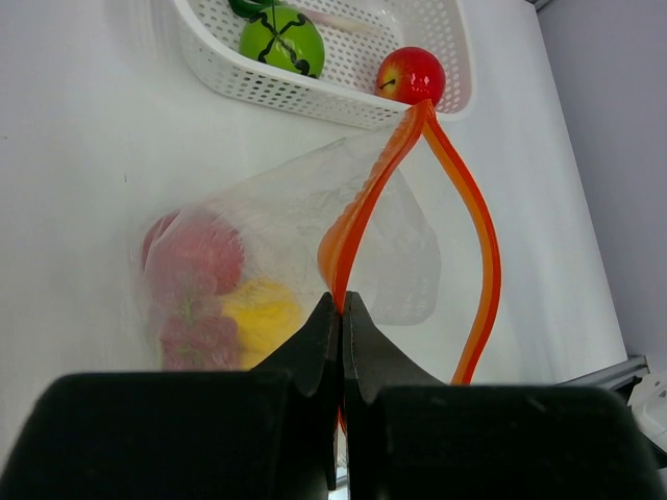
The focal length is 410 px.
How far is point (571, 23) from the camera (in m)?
0.79
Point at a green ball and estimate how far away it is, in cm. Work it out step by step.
Location: (288, 44)
Edges: (246, 25), (323, 49)
Apparent span = sqrt((323 - 246)**2 + (49 - 25)**2) = 81 px
Actual span ~ 7.4 cm
Depth = focal length * actual span / apparent span = 410 * 7.4 / 81 = 37.5 cm
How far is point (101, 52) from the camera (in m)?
0.36
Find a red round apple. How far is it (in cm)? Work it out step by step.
Location: (411, 75)
Edges: (380, 67), (446, 84)
Apparent span = sqrt((446 - 380)**2 + (84 - 67)**2) = 68 px
Actual span ~ 8.0 cm
Depth = focal length * actual span / apparent span = 410 * 8.0 / 68 = 48.2 cm
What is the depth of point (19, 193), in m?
0.30
